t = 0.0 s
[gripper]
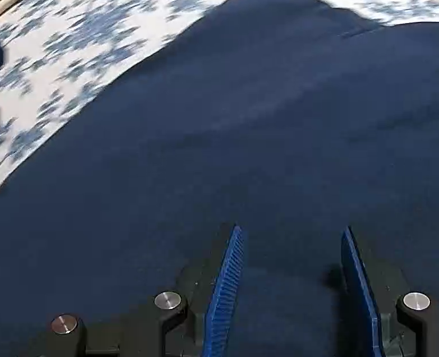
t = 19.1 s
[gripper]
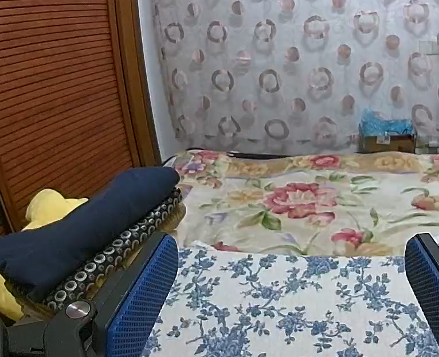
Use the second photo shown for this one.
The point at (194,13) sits 207.7 centimeters from the camera.
